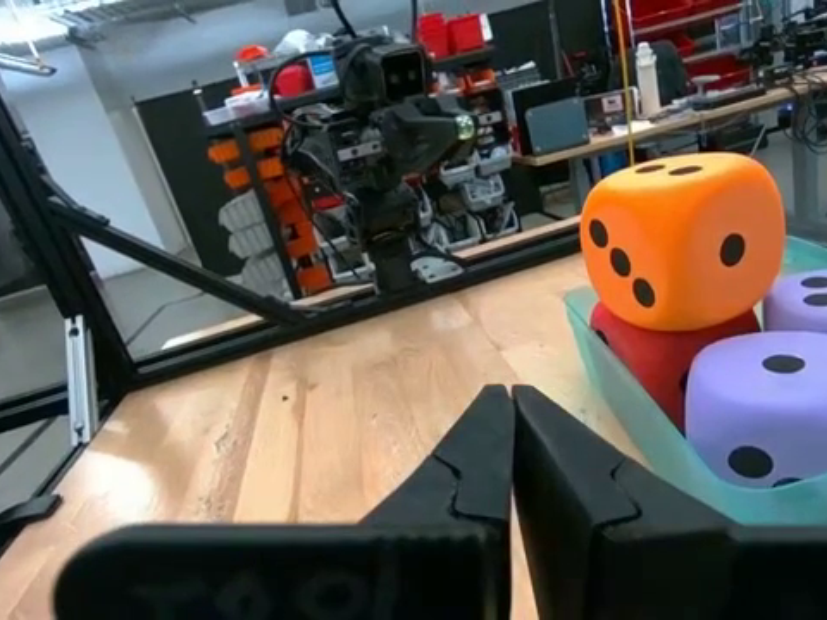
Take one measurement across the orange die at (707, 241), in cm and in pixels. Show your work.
Actual size ≈ 10.5 cm
Edge pixels: (581, 241), (784, 241)
Size in pixels = 784 - 581 = 203 px
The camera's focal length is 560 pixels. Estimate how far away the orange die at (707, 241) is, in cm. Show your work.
Distance from the camera = focal length · actual size / size in pixels = 560 · 10.5 / 203 = 29.0 cm
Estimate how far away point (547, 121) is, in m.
2.134
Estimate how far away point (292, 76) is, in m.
2.225
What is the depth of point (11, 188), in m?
0.581
